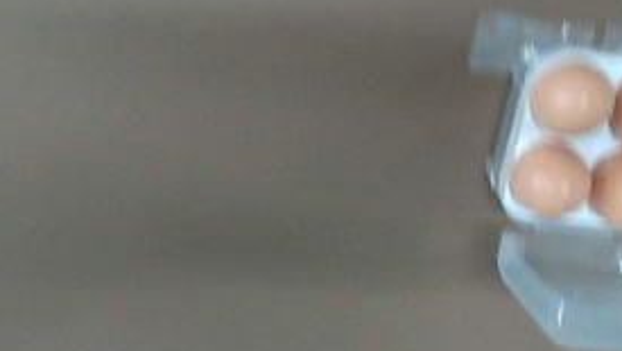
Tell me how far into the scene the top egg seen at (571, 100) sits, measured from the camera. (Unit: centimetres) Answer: About 45.9 centimeters
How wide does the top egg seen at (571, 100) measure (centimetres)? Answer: About 4.3 centimeters
